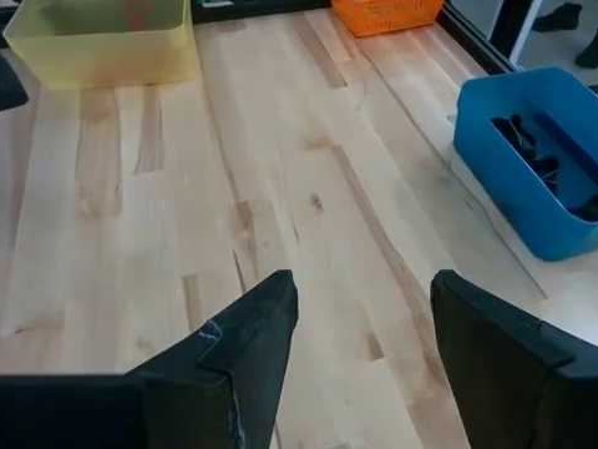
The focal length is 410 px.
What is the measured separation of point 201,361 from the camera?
0.204ft

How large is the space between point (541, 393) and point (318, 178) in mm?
344

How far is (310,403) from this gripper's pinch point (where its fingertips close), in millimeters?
194

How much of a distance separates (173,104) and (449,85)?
329 mm

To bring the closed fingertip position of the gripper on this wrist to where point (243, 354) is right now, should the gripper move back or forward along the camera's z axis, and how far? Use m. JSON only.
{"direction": "back", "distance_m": 0.044}

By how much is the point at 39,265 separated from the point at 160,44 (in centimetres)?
26.4

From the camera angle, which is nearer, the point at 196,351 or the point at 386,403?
the point at 196,351

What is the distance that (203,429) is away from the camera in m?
0.048

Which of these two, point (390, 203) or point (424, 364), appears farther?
point (390, 203)

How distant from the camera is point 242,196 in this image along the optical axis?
1.263 ft

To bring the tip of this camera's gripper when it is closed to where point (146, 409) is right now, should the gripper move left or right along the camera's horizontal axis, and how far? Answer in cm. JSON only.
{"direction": "left", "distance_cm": 3.2}

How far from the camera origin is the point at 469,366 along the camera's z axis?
82mm

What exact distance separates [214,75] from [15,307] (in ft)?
1.068

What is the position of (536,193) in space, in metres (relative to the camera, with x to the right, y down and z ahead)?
(0.188, -0.024, 0.305)

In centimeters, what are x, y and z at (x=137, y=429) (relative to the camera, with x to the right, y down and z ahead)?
(-1.4, 1.8, 3.6)

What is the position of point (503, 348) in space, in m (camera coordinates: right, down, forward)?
(0.037, 0.022, 0.069)

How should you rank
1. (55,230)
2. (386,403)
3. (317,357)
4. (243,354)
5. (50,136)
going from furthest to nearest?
(50,136) > (55,230) > (317,357) > (386,403) > (243,354)

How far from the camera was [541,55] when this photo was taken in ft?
6.691

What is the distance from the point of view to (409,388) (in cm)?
27.4

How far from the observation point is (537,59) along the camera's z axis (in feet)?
6.619

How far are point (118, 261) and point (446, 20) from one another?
1.731 ft

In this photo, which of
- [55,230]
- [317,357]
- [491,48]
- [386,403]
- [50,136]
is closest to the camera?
[386,403]

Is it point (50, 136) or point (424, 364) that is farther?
point (50, 136)

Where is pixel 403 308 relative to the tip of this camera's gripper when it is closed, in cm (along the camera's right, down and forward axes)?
(6.2, 4.8, 20.3)

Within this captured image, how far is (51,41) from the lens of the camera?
0.443 meters

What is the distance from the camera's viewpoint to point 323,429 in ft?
0.859

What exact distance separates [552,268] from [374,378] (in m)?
0.182
